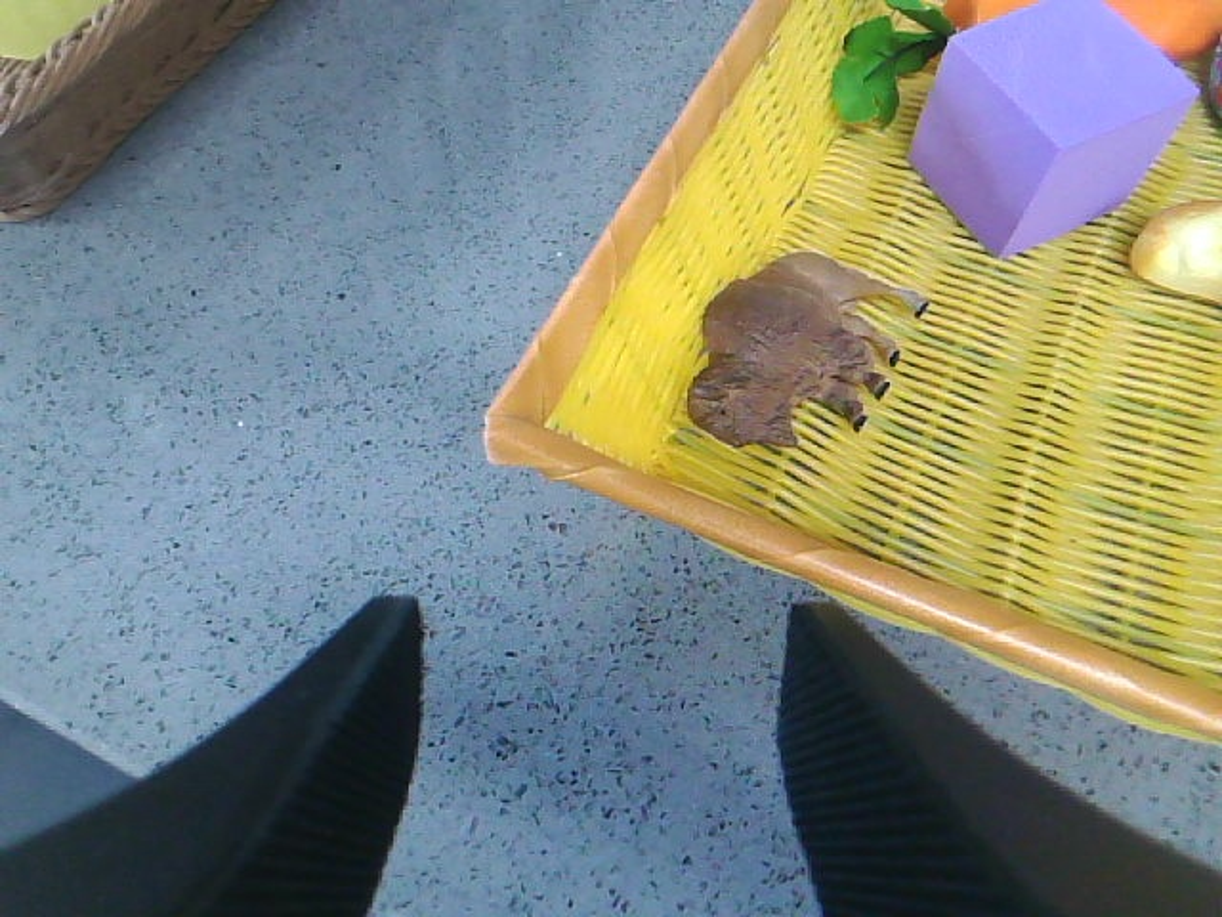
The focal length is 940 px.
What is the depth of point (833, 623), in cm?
10.6
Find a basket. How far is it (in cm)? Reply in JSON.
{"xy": [1020, 507], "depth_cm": 28.8}
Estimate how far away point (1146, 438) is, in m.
0.30
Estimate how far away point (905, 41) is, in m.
0.37
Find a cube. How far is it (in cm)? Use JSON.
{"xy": [1054, 106], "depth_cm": 30.8}
